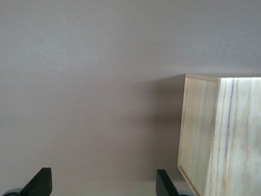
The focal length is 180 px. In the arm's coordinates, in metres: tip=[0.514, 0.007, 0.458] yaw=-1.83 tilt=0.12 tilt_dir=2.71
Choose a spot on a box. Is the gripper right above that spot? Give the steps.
Box: pixel (217, 152)
Going straight down, the gripper lands at: (115, 102)
Offset right in the picture ≈ 0.252 m
Offset up in the picture ≈ -0.095 m
Picture right, in the arm's axes = (cos(yaw), sin(yaw)) = (cos(-1.83), sin(-1.83)) = (-0.256, -0.967)
Picture up, in the arm's axes = (-sin(yaw), cos(yaw)) = (0.967, -0.256)
Move = offset right × picture right + offset up × picture up = 0.252 × (-0.256, -0.967) + (-0.095) × (0.967, -0.256) = (-0.156, -0.219) m
Goal = tip + move = (0.514, 0.007) + (-0.156, -0.219) = (0.358, -0.212) m
Distance to move = √((-0.156)² + (-0.219)²) = 0.269 m
Lined up (within 0.02 m)? 0.269 ≥ 0.02, so no
